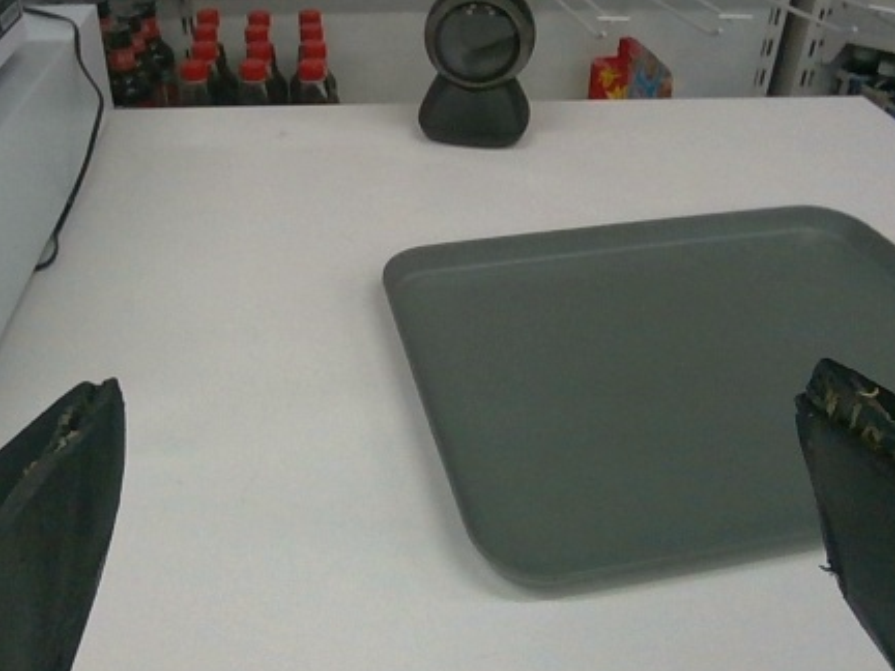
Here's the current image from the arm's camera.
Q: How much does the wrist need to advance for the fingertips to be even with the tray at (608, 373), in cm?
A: 27.7 cm
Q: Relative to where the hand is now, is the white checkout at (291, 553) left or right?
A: left
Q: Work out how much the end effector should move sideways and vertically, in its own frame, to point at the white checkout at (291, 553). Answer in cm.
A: left: 4.6 cm, then down: 24.3 cm
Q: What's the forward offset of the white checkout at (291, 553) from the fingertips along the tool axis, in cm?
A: 16.5 cm
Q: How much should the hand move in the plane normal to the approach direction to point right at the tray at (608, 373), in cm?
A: right: 11.9 cm, then down: 23.9 cm
